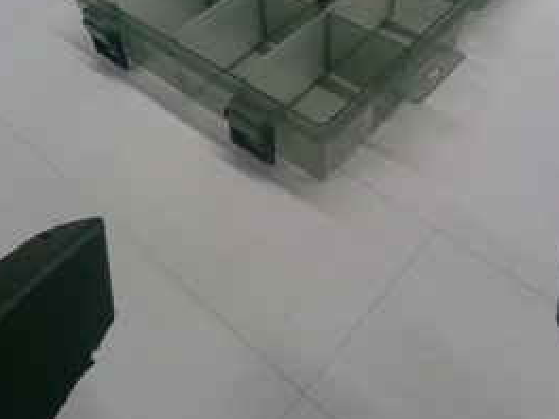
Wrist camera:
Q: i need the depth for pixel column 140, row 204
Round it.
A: Roughly 23 centimetres
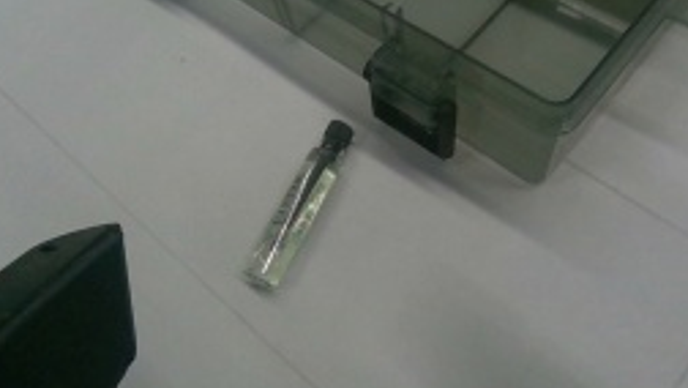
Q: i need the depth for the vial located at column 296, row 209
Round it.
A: Roughly 17 centimetres
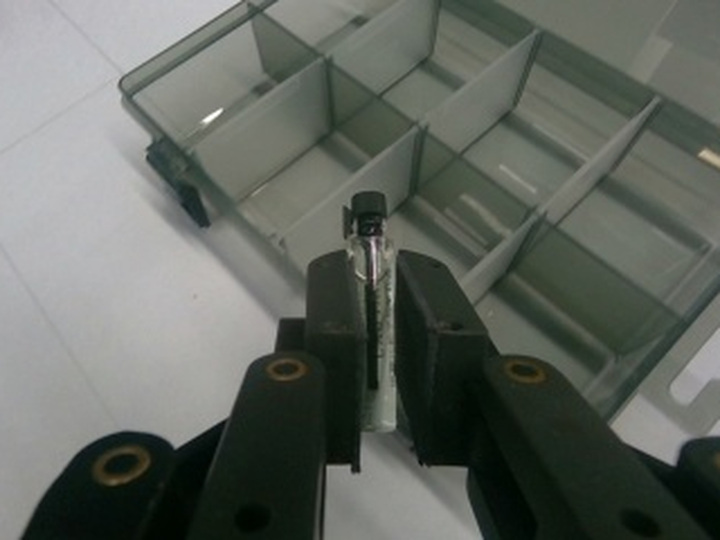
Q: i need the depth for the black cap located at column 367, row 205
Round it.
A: Roughly 10 centimetres
